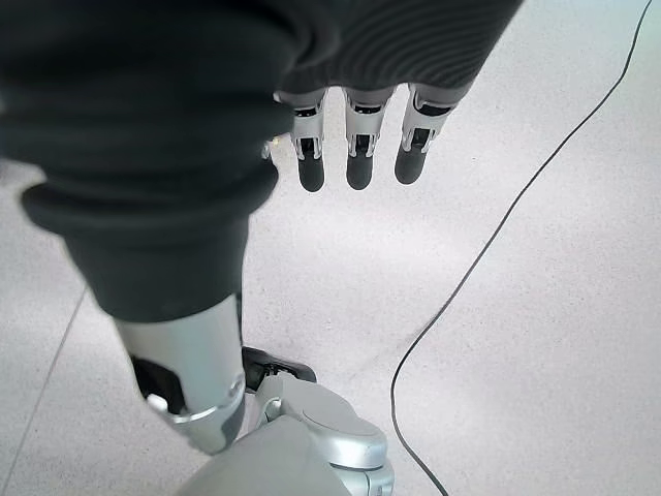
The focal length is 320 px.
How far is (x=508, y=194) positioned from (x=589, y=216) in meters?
0.199

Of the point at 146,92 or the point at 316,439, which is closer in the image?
the point at 146,92

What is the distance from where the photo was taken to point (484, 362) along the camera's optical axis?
640 mm

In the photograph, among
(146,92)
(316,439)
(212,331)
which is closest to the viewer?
(146,92)

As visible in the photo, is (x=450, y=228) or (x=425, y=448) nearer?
(x=425, y=448)

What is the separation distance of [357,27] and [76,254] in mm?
71

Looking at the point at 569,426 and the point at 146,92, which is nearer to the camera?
the point at 146,92

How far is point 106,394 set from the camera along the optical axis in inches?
21.51

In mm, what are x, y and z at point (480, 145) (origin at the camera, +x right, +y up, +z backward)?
(373, 267, -738)

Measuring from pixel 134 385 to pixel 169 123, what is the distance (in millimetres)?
618

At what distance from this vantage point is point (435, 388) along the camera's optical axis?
61.8 centimetres

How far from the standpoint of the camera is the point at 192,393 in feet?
0.280

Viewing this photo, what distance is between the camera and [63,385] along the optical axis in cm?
54.4

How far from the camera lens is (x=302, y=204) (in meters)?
0.654

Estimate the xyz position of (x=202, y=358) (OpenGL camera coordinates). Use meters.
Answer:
(-0.027, -0.023, -0.080)

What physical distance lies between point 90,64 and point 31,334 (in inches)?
27.54

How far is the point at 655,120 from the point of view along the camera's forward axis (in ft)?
2.735

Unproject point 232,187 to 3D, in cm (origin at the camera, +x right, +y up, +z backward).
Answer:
(-1.5, 1.4, -6.0)

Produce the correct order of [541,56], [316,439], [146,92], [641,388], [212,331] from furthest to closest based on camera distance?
[541,56], [641,388], [316,439], [212,331], [146,92]

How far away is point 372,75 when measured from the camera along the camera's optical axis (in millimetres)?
85

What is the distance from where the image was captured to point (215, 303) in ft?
0.239

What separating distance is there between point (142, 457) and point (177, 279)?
0.615m

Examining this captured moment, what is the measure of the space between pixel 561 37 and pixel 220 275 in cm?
118.2
